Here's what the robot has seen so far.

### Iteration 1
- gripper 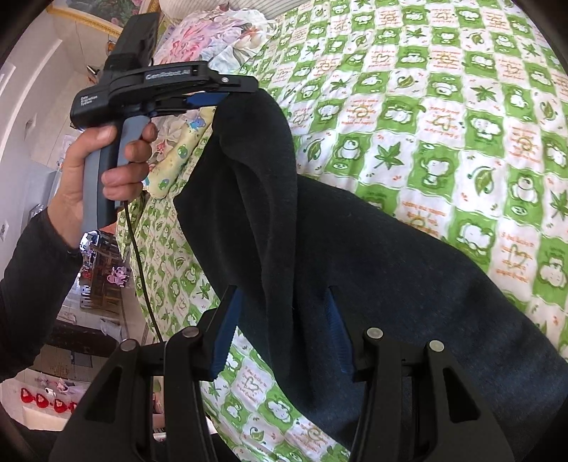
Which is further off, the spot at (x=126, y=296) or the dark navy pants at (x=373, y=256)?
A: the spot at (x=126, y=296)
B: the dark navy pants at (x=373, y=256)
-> A: the spot at (x=126, y=296)
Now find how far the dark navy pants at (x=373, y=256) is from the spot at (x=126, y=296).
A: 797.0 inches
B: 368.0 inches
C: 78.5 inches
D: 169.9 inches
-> D: 169.9 inches
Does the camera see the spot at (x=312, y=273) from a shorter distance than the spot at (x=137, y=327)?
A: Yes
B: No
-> A: Yes
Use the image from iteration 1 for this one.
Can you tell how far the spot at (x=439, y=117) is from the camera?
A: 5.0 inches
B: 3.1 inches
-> A: 5.0 inches

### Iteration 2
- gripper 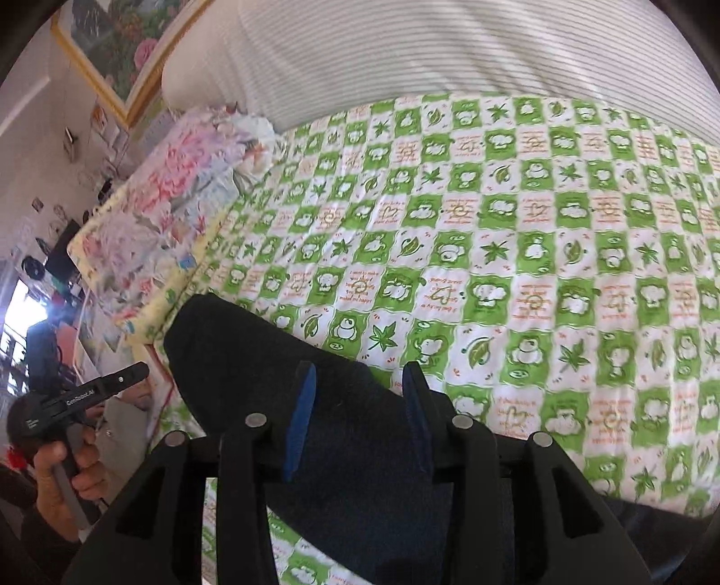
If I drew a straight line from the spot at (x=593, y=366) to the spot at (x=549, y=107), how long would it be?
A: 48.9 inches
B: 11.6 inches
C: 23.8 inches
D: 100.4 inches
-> B: 11.6 inches
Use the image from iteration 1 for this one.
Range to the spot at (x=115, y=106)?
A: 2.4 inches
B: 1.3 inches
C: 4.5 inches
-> C: 4.5 inches
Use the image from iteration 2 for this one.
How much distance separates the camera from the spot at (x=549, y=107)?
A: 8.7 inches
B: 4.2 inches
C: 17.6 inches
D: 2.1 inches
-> A: 8.7 inches
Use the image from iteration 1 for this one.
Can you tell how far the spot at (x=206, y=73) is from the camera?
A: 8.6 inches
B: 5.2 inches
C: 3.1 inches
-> B: 5.2 inches
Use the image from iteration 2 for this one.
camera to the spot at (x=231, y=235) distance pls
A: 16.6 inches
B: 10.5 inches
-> A: 16.6 inches
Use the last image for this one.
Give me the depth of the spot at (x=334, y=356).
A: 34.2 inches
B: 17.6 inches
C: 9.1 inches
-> C: 9.1 inches
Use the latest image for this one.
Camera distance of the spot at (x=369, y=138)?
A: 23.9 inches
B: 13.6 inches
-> B: 13.6 inches
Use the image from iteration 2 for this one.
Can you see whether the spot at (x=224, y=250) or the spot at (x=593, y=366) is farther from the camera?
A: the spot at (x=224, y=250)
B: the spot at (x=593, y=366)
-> A: the spot at (x=224, y=250)
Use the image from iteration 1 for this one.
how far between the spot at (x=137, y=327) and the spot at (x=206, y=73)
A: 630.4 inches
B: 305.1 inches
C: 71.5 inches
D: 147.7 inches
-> D: 147.7 inches
